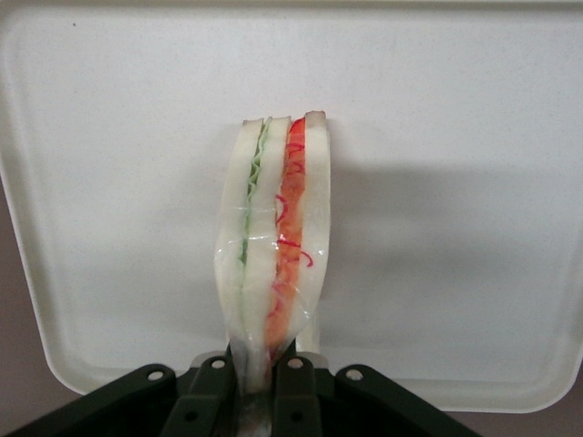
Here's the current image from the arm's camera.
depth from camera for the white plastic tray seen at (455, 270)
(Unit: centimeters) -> 23.5
